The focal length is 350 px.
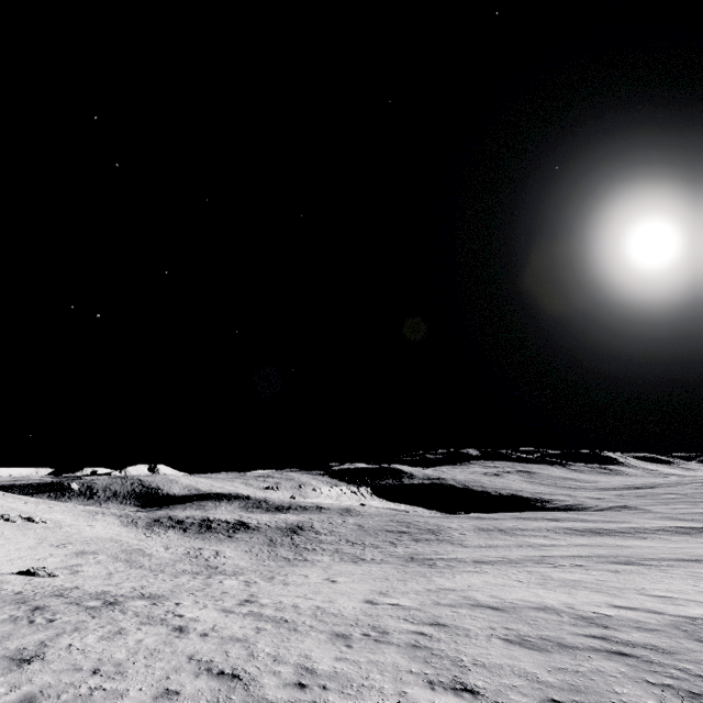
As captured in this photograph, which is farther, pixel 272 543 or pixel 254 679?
pixel 272 543

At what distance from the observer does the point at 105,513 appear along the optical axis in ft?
187

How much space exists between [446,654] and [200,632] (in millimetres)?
6025

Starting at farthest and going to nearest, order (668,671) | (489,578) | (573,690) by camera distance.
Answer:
(489,578) → (668,671) → (573,690)

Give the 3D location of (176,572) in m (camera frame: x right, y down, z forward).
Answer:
(-13.12, 16.57, 26.31)

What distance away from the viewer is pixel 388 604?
1233 centimetres

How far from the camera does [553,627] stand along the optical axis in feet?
30.0

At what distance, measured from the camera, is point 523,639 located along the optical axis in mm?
8305

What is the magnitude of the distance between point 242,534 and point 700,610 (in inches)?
1913

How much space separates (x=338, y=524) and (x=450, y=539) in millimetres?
19174

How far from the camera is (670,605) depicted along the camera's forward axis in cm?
1108

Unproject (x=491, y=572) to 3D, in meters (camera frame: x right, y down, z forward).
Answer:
(7.68, 12.14, 19.28)

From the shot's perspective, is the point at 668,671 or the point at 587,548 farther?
the point at 587,548

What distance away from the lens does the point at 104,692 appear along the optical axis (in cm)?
562

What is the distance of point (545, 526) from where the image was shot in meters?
53.1

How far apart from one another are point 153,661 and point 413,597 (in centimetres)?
995

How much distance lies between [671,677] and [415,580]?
13.4 m

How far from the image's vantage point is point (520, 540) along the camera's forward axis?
4116cm

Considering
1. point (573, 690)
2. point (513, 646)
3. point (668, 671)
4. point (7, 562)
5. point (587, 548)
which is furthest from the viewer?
point (587, 548)

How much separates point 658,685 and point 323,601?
10.4 m

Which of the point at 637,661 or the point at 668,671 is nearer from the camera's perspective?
the point at 668,671

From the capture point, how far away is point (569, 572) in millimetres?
18062

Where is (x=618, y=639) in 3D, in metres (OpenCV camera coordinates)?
(6.22, 6.71, 8.18)
